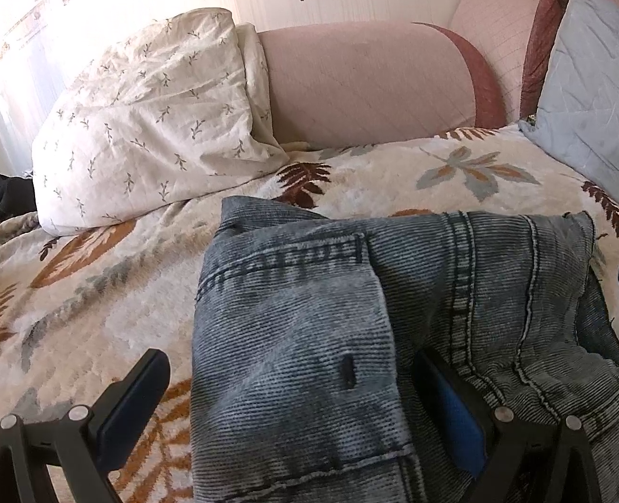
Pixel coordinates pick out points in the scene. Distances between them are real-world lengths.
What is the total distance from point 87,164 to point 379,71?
420 millimetres

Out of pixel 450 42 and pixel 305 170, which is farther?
pixel 450 42

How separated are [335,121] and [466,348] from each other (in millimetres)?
363

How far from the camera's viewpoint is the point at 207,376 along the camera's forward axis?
0.10m

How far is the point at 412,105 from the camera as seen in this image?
0.39 m

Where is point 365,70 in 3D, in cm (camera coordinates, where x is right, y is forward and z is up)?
(8.7, 36.6, 26.6)

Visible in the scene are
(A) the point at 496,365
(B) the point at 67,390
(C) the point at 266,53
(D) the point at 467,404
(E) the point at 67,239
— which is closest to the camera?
(D) the point at 467,404

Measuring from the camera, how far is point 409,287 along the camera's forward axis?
9.9cm

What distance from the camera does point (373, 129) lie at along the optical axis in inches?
15.60

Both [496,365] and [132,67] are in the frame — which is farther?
[132,67]

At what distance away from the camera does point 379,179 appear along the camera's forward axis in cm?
29.7

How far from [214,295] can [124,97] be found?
1.079 feet

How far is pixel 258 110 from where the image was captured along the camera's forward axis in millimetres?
335

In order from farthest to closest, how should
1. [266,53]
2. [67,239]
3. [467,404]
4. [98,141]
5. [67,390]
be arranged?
[266,53] → [67,239] → [98,141] → [67,390] → [467,404]

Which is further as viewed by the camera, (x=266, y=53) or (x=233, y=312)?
(x=266, y=53)

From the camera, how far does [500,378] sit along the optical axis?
98 millimetres

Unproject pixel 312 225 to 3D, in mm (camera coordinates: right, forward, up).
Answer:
(1, 120, 11)

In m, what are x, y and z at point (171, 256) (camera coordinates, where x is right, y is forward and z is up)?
(-0.118, 0.233, -0.003)

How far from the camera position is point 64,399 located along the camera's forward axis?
0.13 metres

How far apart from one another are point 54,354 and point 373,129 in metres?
0.46

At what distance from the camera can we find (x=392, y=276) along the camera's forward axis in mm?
100

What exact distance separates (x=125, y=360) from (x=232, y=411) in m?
0.13

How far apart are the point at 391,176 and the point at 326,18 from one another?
1.685ft
